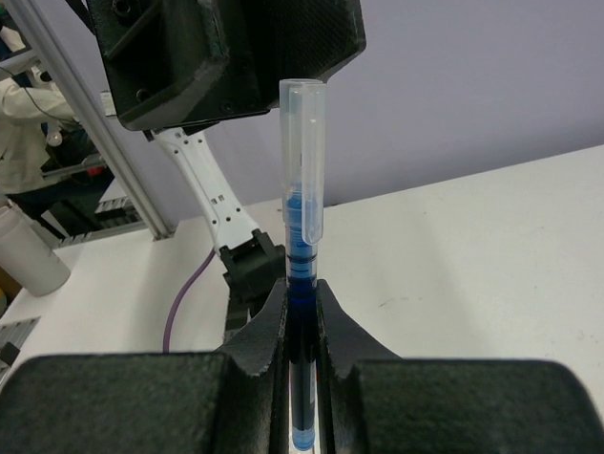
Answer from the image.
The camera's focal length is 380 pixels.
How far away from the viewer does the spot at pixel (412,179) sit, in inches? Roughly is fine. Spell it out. Thirty-one inches.
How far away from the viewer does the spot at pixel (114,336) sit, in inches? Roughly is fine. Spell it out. Twenty-four inches.
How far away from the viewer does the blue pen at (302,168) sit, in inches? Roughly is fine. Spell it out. Four inches.
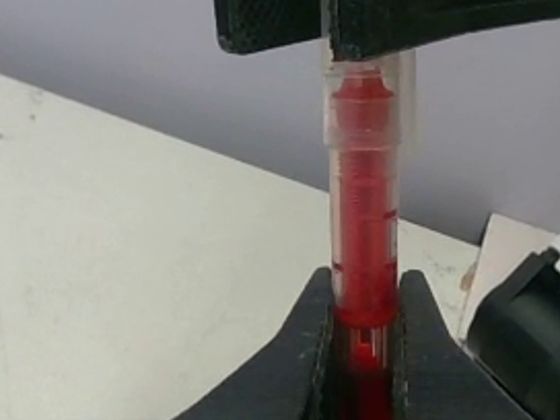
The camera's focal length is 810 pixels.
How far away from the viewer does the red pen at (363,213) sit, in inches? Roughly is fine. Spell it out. Four inches.
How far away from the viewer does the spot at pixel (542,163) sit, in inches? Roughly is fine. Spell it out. Twenty-eight inches.
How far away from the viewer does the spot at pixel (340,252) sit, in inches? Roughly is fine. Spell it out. Five inches.
